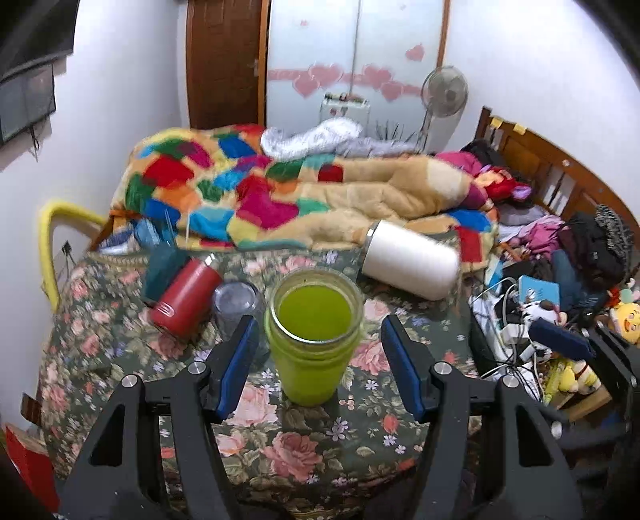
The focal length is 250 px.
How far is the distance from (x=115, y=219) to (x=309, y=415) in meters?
0.878

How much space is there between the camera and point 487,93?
1130 mm

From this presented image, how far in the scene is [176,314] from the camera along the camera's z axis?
0.849ft

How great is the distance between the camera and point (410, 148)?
80.2cm

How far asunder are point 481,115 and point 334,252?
5.241 feet

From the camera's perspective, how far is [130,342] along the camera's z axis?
0.269 m

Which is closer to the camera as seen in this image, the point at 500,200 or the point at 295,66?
the point at 500,200

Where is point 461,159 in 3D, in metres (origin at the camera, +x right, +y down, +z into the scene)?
(0.813, -0.567, 1.169)

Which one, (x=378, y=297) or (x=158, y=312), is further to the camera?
(x=378, y=297)

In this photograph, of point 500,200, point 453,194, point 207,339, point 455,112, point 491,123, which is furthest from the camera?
point 455,112

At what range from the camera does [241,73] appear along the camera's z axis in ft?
6.385

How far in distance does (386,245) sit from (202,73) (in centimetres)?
282.5

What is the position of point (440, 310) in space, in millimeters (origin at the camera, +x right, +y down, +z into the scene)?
(186, 82, 345)

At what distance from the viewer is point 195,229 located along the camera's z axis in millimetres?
569

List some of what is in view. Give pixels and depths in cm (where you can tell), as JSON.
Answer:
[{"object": "floral cloth", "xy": [320, 439], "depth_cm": 21.8}, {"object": "upright green cup", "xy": [313, 339]}, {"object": "toppled white cup", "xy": [412, 257], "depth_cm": 32.0}, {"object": "clear cup", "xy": [236, 305]}, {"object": "toppled red cup", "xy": [186, 298], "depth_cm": 27.6}]

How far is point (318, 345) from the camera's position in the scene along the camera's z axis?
12.3cm

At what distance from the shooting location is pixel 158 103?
158.9 cm

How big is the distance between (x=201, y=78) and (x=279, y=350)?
2.934 meters
